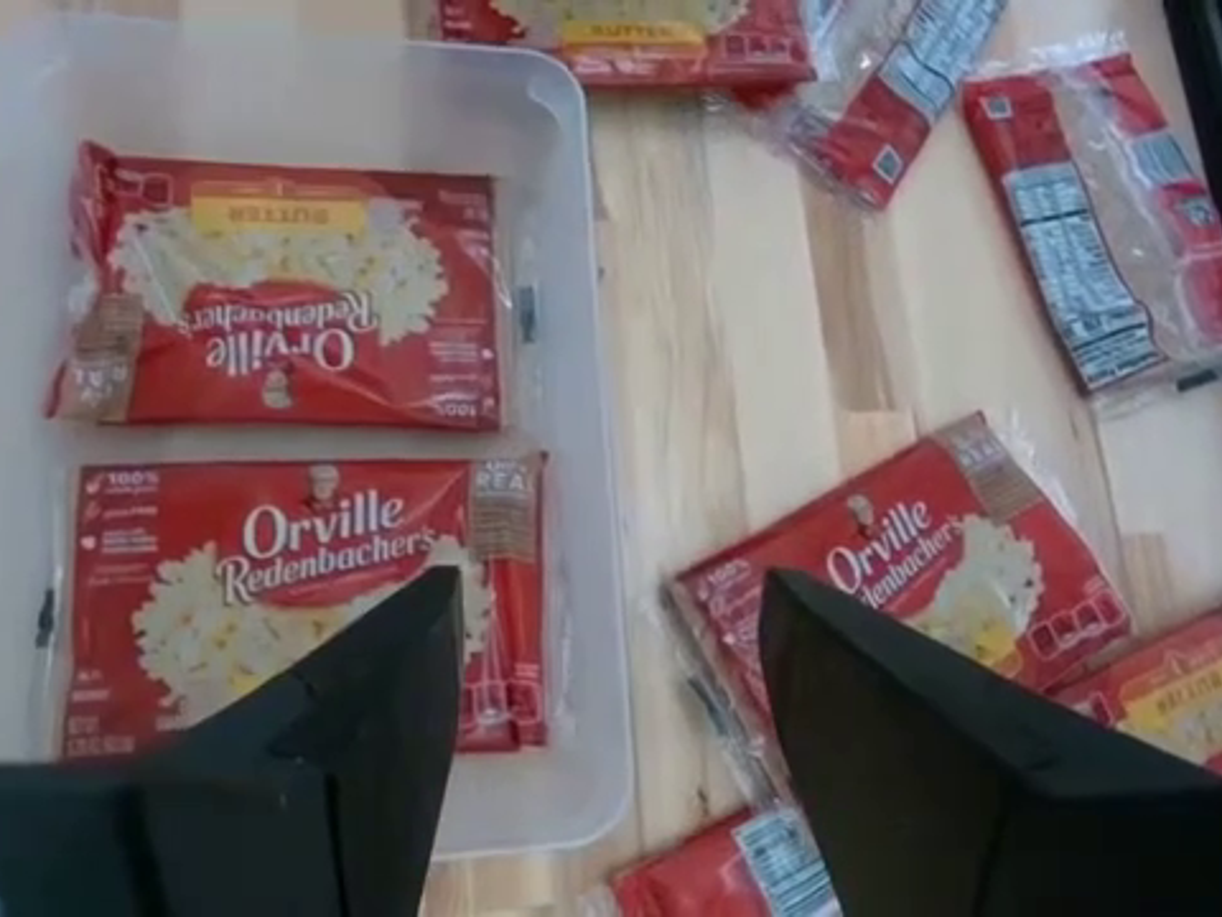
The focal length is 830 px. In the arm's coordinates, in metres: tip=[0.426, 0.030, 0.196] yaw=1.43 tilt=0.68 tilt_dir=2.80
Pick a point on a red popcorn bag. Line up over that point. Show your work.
Red popcorn bag: at (1095, 179)
Spot straight below the gripper: (482, 671)
Offset right in the picture ≈ 0.277 m
Offset up in the picture ≈ 0.220 m
Picture right, in the arm's axes = (cos(yaw), sin(yaw)) = (cos(1.43), sin(1.43)) = (0.140, 0.990)
Picture up, in the arm's axes = (-sin(yaw), cos(yaw)) = (-0.990, 0.140)
Move = offset right × picture right + offset up × picture up = 0.277 × (0.140, 0.990) + 0.220 × (-0.990, 0.140) = (-0.179, 0.305) m
New position = tip + move = (0.426, 0.030) + (-0.179, 0.305) = (0.247, 0.335) m
Distance to move = √((-0.179)² + 0.305²) = 0.354 m
Lined up before moving (within 0.02 m)? 0.354 ≥ 0.02, so no
